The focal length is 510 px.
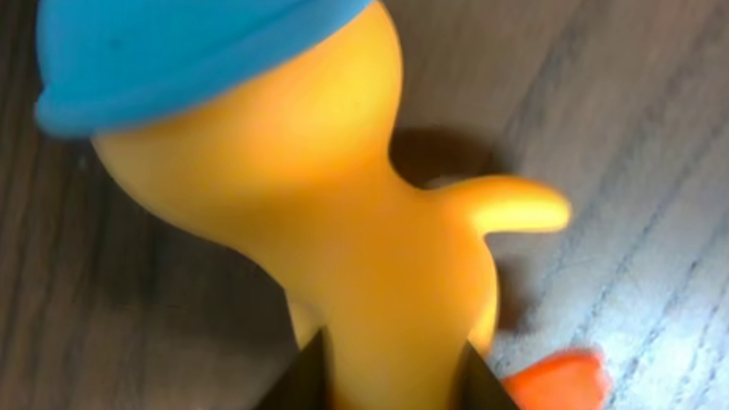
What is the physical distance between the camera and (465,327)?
82 mm

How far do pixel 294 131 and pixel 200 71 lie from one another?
0.02 m

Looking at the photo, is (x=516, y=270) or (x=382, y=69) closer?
(x=382, y=69)

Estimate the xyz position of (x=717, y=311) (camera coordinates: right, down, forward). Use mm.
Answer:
(78, 24, 110)

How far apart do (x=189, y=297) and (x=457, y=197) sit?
6.8 centimetres

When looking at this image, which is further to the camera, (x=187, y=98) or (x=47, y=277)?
(x=47, y=277)

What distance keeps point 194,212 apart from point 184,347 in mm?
50

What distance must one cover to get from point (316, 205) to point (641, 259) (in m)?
0.07

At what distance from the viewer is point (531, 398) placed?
0.12m

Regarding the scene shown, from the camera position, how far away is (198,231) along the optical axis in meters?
0.09

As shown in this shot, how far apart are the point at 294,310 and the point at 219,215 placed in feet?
0.07

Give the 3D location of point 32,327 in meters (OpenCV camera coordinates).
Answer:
(-0.079, 0.029, 0.125)

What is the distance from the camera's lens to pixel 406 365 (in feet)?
0.26

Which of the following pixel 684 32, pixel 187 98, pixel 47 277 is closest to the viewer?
pixel 187 98

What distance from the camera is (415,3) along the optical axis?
0.11m

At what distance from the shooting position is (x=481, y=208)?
3.66 inches

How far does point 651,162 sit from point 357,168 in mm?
66

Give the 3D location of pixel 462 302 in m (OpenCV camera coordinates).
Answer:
(0.016, 0.016, 0.083)

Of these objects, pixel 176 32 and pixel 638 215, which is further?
pixel 638 215

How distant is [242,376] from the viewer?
0.12 m

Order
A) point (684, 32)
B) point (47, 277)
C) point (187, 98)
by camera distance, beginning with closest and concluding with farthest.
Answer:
point (187, 98), point (684, 32), point (47, 277)

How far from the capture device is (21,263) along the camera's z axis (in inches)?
4.82

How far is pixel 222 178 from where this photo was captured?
82mm
